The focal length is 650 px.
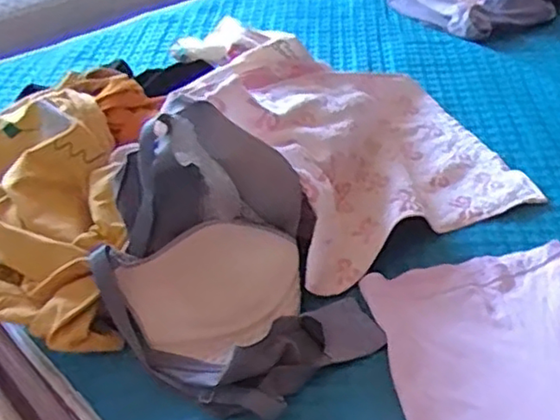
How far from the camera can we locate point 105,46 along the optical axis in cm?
111.1

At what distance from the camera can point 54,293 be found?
60.9 centimetres

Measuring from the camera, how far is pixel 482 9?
1113mm

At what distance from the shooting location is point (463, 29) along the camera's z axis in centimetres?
110.4

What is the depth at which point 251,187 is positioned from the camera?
24.56 inches

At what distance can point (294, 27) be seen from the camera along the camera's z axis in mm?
1166

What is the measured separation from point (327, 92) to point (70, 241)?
0.343 m

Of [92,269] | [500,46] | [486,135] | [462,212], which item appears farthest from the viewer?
[500,46]

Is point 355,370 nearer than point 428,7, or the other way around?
point 355,370

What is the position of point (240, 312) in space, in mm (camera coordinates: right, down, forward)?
(-35, 94, 599)

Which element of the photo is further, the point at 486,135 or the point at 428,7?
the point at 428,7

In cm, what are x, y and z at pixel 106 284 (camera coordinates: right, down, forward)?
(-15.5, 6.8, 59.9)

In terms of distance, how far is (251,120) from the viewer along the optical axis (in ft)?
2.261

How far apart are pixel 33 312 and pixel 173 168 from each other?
18.6 cm

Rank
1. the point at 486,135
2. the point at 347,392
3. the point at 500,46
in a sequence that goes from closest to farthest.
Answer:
the point at 347,392 < the point at 486,135 < the point at 500,46

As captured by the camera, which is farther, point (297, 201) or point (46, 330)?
point (297, 201)

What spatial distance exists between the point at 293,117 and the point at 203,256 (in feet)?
0.657

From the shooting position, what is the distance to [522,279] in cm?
64.2

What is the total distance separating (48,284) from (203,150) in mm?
190

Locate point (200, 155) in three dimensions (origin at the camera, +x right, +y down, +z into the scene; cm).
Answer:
(-6.8, -4.7, 57.7)

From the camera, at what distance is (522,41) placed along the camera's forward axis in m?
1.095

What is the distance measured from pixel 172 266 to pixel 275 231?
0.103 metres

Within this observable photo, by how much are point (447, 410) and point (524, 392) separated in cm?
7.3
